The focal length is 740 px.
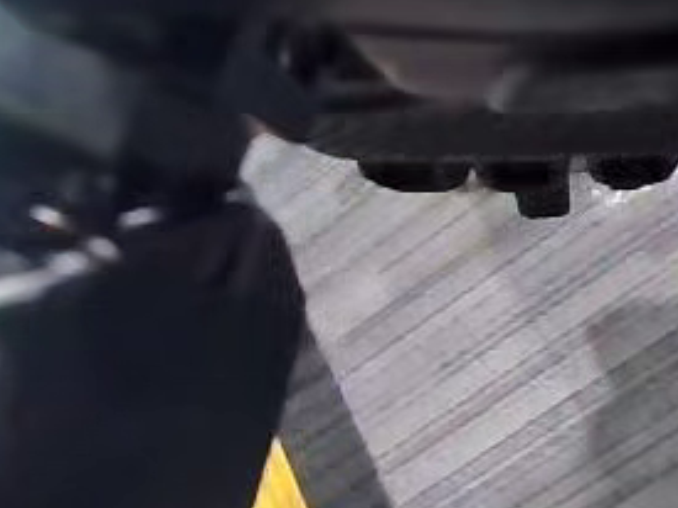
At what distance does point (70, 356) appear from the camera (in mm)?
50

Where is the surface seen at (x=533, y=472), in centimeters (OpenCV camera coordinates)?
(16.0, 18.4, 59.8)

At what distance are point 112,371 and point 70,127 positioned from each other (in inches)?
0.67

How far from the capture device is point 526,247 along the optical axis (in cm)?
63.1

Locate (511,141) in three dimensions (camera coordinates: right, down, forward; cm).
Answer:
(1.7, -1.1, 7.3)

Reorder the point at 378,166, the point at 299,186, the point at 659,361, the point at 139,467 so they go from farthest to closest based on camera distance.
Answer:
the point at 299,186 > the point at 659,361 > the point at 378,166 > the point at 139,467

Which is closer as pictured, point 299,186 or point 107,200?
point 107,200

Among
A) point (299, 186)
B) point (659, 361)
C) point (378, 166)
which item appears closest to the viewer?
point (378, 166)

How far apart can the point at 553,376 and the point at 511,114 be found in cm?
57.2

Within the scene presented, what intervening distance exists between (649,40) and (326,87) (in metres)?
0.026

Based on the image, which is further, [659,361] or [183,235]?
[659,361]

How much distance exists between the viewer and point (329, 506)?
688 mm

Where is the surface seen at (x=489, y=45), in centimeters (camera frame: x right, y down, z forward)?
(1.1, -1.5, 5.6)

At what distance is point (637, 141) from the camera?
0.240 ft

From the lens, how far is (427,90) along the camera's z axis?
0.062 m

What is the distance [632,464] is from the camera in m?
0.556

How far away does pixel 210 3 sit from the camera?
0.055 metres

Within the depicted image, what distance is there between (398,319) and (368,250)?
7.2 centimetres

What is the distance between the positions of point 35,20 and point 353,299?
0.655 m

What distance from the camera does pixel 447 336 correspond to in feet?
2.151

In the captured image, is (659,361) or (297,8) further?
(659,361)

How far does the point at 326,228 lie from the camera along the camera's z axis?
0.733m
